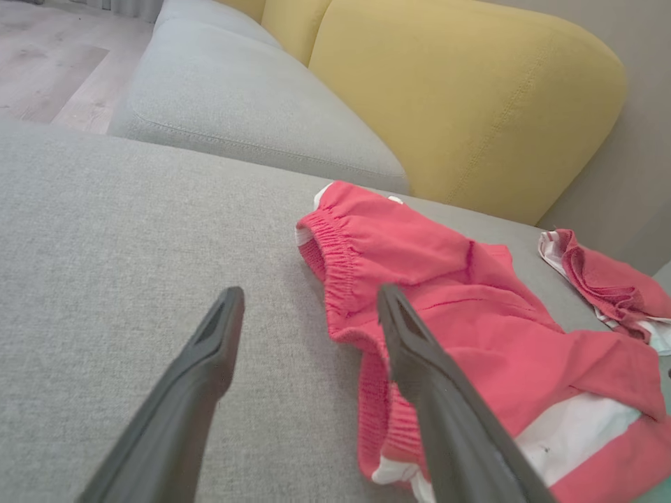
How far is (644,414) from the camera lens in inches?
10.19

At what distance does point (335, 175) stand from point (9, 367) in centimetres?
55.1

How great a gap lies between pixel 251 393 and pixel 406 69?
88.6 centimetres

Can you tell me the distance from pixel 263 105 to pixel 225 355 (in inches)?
25.07

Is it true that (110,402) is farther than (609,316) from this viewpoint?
No

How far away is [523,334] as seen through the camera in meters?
0.248

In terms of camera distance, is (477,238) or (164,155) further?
(477,238)

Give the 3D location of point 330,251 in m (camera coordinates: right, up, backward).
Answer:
(-0.003, 0.000, -0.201)

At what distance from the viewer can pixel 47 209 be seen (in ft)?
0.696

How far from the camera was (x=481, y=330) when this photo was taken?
0.247 meters

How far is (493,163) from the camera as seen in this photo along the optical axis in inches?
26.59

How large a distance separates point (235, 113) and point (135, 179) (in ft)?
1.119

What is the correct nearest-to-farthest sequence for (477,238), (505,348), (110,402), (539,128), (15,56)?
(110,402), (505,348), (477,238), (539,128), (15,56)

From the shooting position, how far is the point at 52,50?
150.6 centimetres

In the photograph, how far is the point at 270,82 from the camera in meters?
0.781

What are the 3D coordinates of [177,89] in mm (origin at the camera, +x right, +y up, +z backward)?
(-269, 278, -570)

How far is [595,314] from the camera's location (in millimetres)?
382

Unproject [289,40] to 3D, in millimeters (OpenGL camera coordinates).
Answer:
(-230, 1038, -1695)

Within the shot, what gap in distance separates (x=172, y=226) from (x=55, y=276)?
83 mm

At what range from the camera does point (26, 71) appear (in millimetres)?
1237

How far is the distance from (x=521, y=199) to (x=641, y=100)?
291 millimetres

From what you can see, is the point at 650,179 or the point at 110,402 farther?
the point at 650,179

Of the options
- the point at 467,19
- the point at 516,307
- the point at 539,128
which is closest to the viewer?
the point at 516,307
